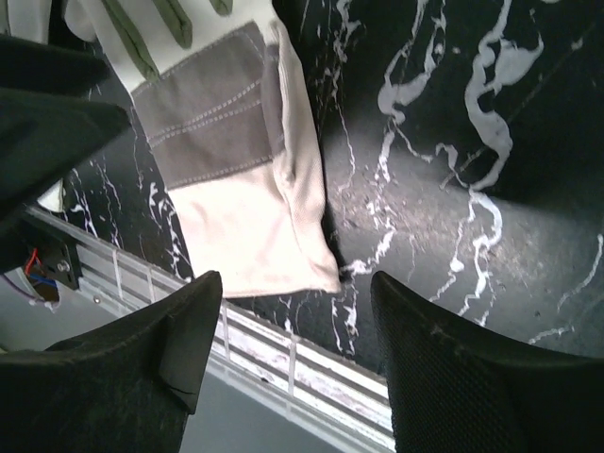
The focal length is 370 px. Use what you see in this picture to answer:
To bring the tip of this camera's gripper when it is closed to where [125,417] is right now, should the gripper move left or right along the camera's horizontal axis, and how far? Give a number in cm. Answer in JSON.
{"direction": "left", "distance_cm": 3.1}

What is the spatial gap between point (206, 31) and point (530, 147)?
0.580 ft

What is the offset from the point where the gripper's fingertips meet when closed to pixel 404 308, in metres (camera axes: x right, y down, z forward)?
(0.031, 0.002, -0.045)

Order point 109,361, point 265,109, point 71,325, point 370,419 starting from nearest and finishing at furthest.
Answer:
1. point 109,361
2. point 265,109
3. point 370,419
4. point 71,325

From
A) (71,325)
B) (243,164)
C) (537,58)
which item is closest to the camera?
(537,58)

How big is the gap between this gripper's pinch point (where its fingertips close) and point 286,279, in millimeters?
98

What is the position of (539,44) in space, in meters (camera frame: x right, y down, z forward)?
(0.093, -0.073, 0.144)

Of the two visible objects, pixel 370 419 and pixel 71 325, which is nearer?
pixel 370 419

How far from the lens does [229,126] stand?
0.729 feet

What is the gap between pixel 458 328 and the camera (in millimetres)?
87

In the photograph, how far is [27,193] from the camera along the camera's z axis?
0.516 feet

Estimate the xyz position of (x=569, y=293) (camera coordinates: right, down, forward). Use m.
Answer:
(0.127, 0.030, 0.174)

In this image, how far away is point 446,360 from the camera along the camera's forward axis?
0.245 ft

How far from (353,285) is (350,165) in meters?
0.077

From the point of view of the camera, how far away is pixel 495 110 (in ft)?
0.525

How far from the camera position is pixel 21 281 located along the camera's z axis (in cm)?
50.3

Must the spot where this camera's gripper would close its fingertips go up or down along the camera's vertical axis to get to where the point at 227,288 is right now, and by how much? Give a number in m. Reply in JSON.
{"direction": "down", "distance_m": 0.023}

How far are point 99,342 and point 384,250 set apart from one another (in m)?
0.166

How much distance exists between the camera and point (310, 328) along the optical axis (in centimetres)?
26.9

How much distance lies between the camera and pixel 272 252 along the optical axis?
0.783 ft

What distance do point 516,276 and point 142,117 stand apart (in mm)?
251

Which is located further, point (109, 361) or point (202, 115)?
point (202, 115)

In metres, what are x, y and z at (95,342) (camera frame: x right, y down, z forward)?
(-0.042, 0.023, 0.075)

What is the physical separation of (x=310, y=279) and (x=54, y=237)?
316 millimetres

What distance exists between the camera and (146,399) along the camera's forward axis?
78mm

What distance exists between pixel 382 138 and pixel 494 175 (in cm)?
5.6
